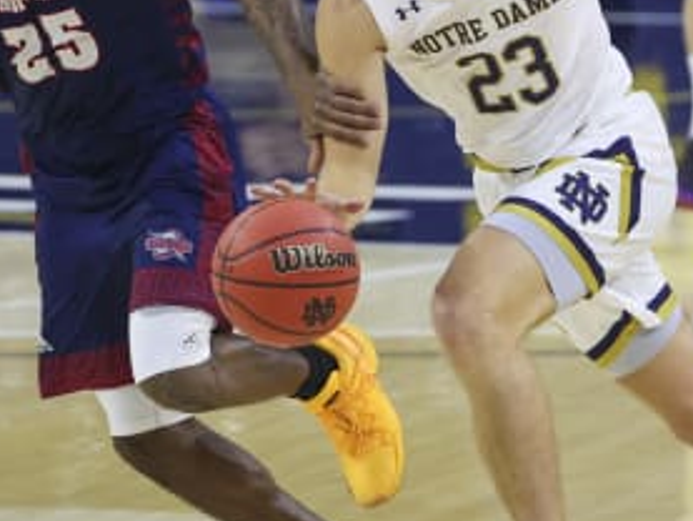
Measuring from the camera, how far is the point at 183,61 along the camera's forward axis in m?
10.9

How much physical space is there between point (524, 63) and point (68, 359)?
931 millimetres

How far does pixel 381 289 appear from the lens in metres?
16.1

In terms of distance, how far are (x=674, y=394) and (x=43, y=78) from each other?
1247mm

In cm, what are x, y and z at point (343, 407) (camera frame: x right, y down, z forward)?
(0, 26, 1111)

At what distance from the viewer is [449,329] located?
10060 mm

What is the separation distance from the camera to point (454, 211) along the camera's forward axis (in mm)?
18029

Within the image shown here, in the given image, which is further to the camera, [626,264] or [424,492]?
[424,492]

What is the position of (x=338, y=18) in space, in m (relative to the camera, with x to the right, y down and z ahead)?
(-0.01, -0.40, 10.39)

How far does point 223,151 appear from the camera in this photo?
1098 centimetres

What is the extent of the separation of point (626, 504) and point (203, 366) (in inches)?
89.1

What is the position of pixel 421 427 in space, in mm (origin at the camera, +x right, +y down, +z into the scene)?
(165, 366, 13675)

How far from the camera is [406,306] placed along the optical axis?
15.7m

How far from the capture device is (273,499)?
34.5 feet

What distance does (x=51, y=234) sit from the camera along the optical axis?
1083 centimetres

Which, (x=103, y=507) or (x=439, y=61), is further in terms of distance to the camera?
(x=103, y=507)

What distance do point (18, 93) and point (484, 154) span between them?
823 millimetres

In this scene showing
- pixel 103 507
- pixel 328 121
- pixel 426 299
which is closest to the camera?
pixel 328 121

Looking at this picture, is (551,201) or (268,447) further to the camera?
(268,447)

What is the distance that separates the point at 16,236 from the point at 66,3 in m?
6.87

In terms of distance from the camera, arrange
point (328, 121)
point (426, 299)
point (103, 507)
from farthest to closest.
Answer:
point (426, 299), point (103, 507), point (328, 121)

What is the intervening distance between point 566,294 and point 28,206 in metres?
8.10

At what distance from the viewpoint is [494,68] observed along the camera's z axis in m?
10.6
